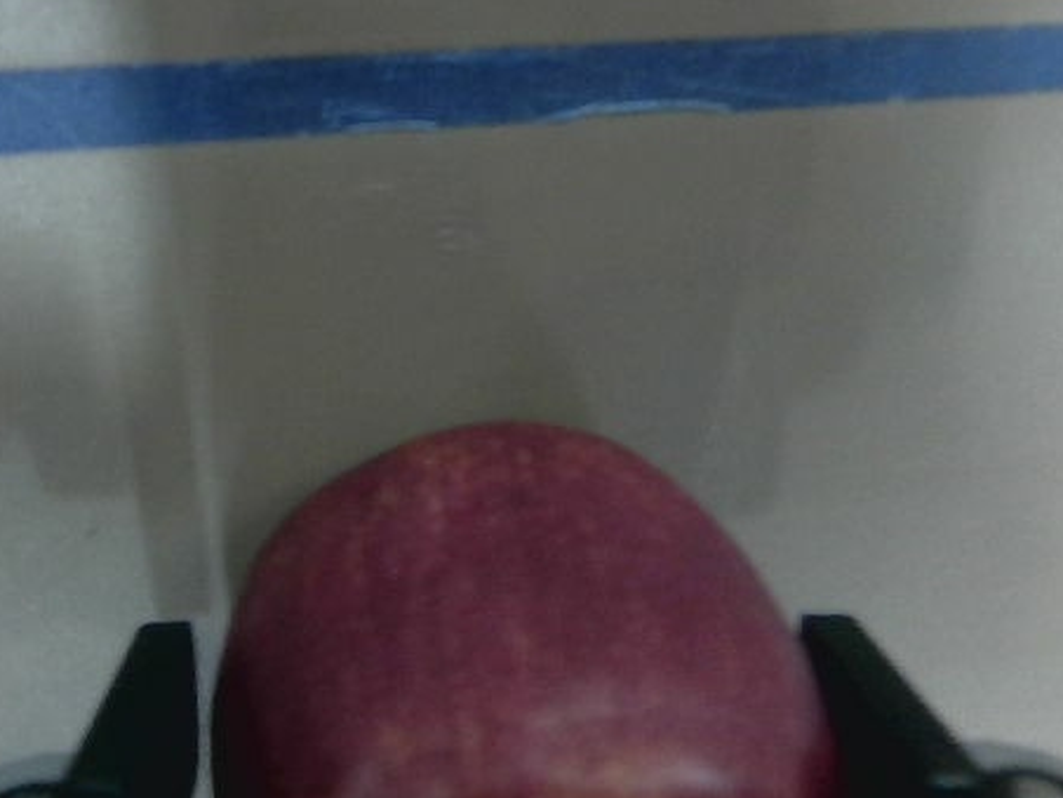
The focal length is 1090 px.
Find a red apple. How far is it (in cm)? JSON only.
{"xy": [499, 627], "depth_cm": 12.5}
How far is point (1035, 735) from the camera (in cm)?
20.8
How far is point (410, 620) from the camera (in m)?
0.127
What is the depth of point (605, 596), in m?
0.129
